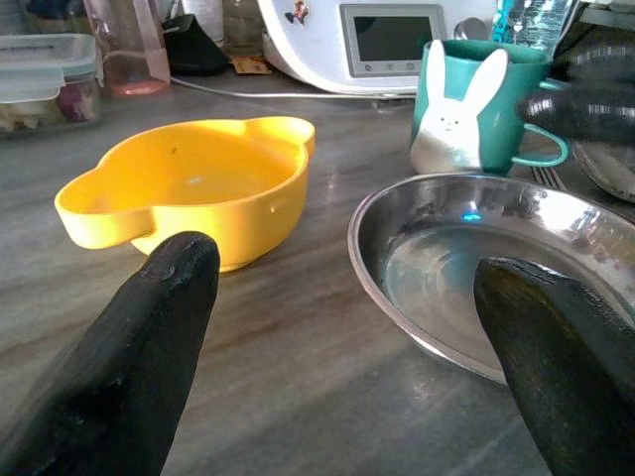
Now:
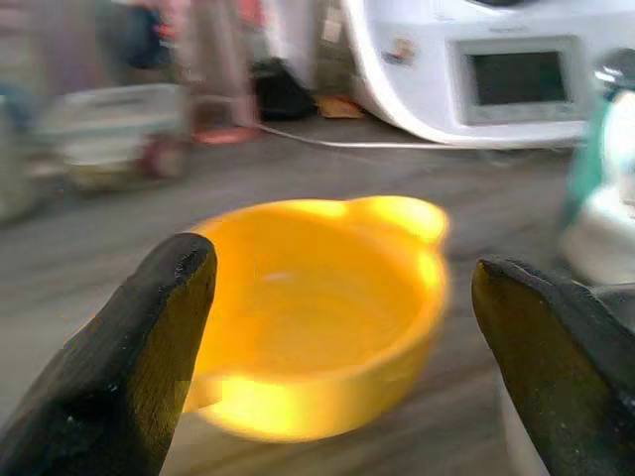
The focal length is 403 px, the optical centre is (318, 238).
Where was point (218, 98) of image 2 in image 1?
[132, 51]
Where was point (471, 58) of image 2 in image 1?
[356, 19]
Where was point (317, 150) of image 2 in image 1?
[230, 100]
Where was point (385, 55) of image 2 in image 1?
[287, 15]
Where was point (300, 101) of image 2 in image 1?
[213, 58]
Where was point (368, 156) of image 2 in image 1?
[274, 105]
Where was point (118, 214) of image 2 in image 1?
[43, 152]
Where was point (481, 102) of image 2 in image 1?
[366, 58]
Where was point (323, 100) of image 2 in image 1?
[237, 59]
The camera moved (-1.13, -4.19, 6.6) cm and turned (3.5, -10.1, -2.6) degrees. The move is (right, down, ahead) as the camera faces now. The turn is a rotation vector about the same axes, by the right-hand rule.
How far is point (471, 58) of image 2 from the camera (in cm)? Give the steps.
In image 1: (356, 19)
Lens distortion: small
Without the rotation = (356, 19) rotated by (-3.5, 10.1, 2.6) degrees = (437, 47)
Disparity in x = 437 - 471 = -34 px
Pixels from centre = 437 - 318 = 119 px
Depth = (focal length · move right - pixels from centre · move ahead) / disparity = (403 · (-1.13) - 119 · 6.6) / (-34) = (-455.39 - 785.4) / (-34) = -1240.79 / (-34) = 36.5 cm
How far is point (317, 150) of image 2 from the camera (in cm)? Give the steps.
In image 1: (230, 100)
Lens distortion: small
Without the rotation = (230, 100) rotated by (-3.5, 10.1, 2.6) degrees = (309, 127)
Disparity in y = 127 - 150 = -23 px
Pixels from centre = 127 - 238 = -111 px
Depth = (focal length · move down - pixels from centre · move ahead) / disparity = (403 · (-4.19) - (-111) · 6.6) / (-23) = (-1688.57 - (-732.6)) / (-23) = -955.97 / (-23) = 41.6 cm
